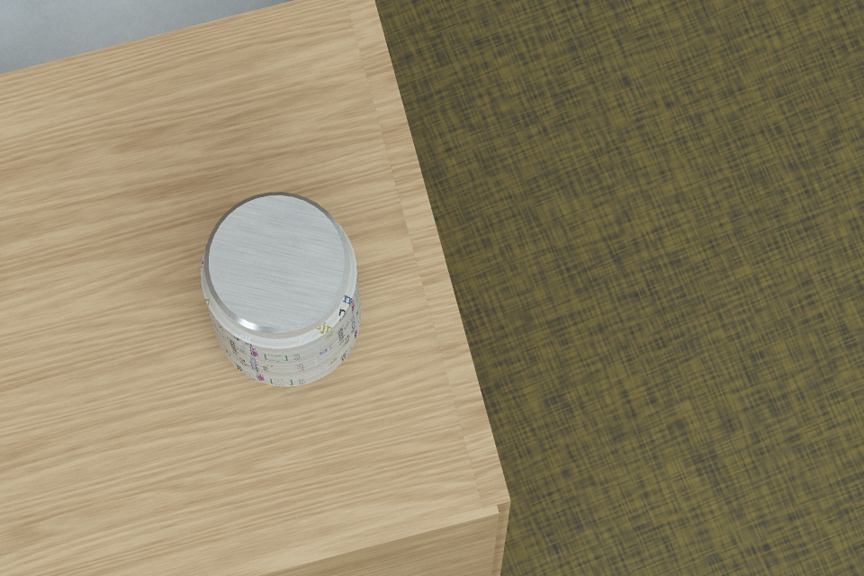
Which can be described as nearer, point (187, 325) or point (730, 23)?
point (187, 325)

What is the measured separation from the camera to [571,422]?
6.274 feet

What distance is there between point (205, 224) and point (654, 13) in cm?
57.6

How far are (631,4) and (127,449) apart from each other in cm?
63.6

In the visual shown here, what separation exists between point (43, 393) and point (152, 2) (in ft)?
0.893

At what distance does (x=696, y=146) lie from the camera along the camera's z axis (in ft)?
6.396

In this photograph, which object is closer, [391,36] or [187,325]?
[187,325]

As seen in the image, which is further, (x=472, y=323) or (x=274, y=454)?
(x=472, y=323)

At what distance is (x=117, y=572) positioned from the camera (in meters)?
1.424

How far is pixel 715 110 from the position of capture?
195.4cm

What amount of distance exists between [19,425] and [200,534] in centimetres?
9.3

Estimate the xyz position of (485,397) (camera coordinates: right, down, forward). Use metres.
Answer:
(0.031, 0.063, 1.916)

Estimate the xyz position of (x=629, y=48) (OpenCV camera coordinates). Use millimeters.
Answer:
(117, -142, 1963)

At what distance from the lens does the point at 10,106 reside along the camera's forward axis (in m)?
1.471

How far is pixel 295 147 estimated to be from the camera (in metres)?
1.466

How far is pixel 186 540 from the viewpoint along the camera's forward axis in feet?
4.682

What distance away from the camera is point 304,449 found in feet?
4.711
